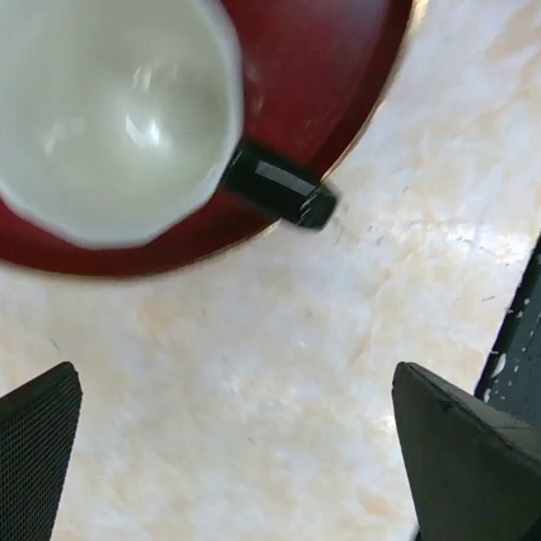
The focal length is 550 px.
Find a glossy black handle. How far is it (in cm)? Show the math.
Pixel: (276, 185)
Edges: (266, 213), (294, 163)
Span in pixels = √((294 - 266)² + (213 - 163)²) = 57 px
True span ≈ 1.7 cm
Depth = focal length · true span / span in pixels = 550 · 1.7 / 57 = 16.4 cm
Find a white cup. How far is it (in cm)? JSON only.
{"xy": [101, 79], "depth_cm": 15.8}
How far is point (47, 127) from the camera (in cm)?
16.3
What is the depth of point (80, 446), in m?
0.336
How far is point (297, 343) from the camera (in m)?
0.297
